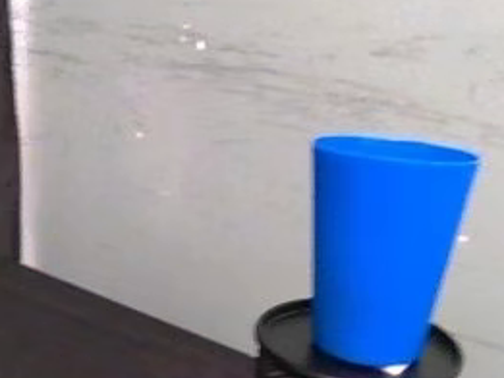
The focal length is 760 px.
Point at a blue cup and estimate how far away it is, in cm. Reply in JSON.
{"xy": [387, 195], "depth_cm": 26.9}
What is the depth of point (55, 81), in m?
1.027
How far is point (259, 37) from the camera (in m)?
0.798
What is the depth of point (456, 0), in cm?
65.5
